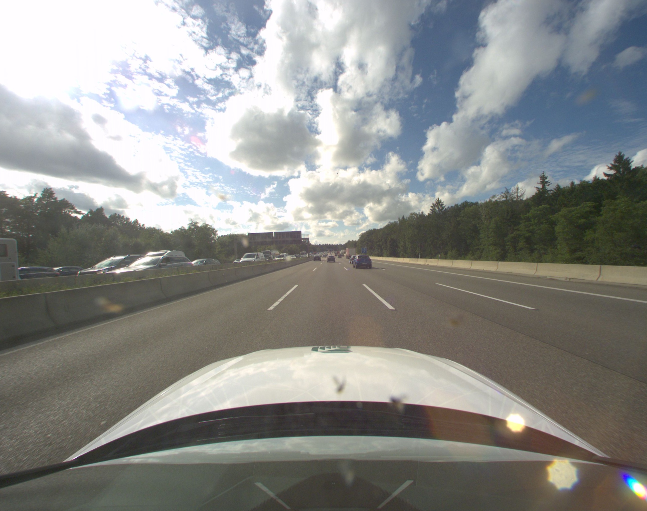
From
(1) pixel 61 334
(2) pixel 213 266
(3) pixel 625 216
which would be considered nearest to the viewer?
(1) pixel 61 334

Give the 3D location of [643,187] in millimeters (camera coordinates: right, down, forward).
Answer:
(58843, -12355, 45170)

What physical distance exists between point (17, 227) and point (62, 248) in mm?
28906

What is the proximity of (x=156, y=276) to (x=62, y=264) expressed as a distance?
34621mm

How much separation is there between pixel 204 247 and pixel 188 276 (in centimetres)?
6876

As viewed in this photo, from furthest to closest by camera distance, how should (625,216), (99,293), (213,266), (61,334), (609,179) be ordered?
(609,179), (625,216), (213,266), (99,293), (61,334)

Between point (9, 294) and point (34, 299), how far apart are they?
112 cm

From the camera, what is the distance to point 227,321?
226 inches

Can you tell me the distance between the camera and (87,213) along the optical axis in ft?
223

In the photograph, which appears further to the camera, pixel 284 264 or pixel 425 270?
pixel 284 264

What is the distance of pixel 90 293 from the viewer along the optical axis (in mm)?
6296

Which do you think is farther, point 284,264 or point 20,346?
point 284,264

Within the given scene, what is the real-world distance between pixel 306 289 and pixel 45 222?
70.0 meters

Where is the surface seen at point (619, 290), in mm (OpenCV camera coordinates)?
(10935, 1357, 9088)

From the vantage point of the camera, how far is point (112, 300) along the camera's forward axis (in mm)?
6852

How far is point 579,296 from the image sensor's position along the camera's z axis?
26.5ft

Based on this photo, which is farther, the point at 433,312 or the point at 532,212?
the point at 532,212

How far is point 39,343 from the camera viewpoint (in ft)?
14.5

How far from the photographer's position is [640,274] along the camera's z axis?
33.6 feet

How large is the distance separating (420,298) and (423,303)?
762 millimetres

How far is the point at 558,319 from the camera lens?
5.40 m

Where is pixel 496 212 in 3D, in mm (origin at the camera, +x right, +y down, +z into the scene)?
(39444, -9506, 56822)

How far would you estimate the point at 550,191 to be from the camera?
176 feet
